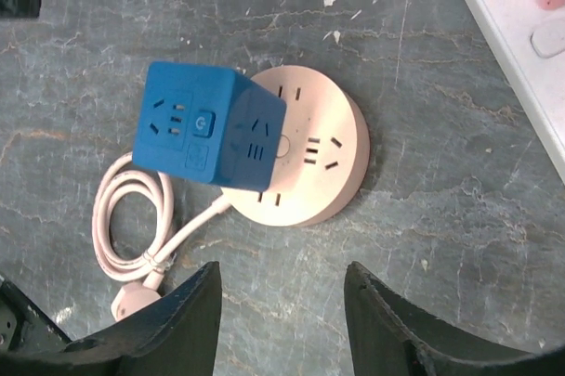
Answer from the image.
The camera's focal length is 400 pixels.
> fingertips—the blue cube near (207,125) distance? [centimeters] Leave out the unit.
9.1
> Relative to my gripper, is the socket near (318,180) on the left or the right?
right
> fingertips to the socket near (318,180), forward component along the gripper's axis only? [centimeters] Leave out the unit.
9.0
